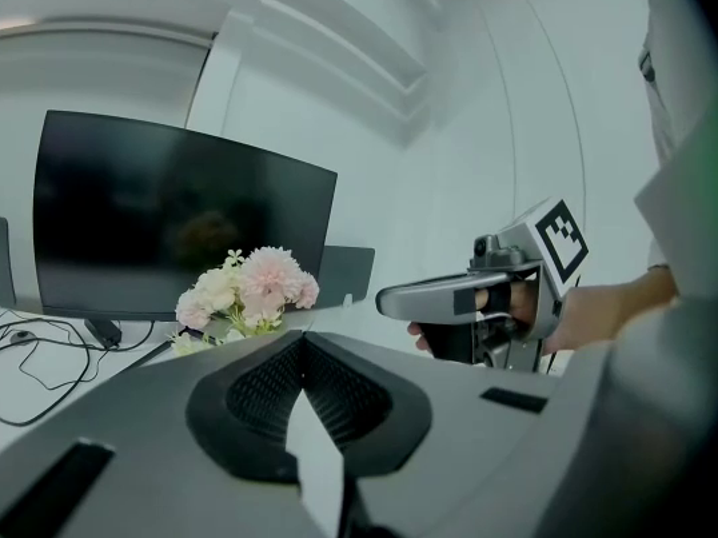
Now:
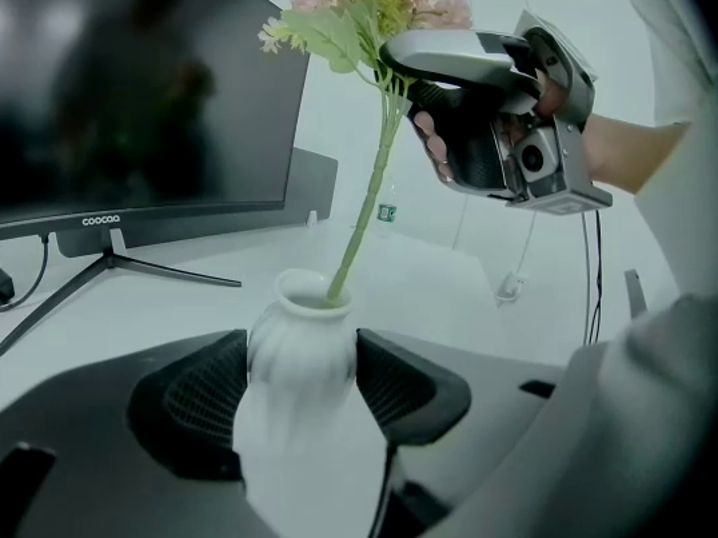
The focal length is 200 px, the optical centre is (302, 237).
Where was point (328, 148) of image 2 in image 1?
[363, 240]
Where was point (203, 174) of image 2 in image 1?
hidden
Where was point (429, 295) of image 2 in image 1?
hidden
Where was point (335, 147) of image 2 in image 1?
[371, 237]
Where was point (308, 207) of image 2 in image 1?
[345, 291]
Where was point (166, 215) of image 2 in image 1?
hidden
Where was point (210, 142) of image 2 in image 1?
hidden
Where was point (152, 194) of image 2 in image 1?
hidden
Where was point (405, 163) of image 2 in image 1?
[441, 246]
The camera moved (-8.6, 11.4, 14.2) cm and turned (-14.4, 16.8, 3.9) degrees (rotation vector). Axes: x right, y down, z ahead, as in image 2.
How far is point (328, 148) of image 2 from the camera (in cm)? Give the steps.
Match in image 1: (363, 240)
Lens distortion: small
With the camera's turn undone = (363, 240) rotated by (14.4, -16.8, -3.9) degrees = (302, 187)
Shift in y = 187 - 148 = 39 px
Pixels from centre = 187 - 237 = -50 px
Depth = (focal length * move down - pixels from centre * move ahead) / shift = (200 * 11.4 - (-50) * 14.2) / 39 = (2280 - (-710)) / 39 = 2990 / 39 = 76.7 cm
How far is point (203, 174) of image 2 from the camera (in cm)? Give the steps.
Match in image 1: hidden, so can't triangulate
Depth: about 26.3 cm
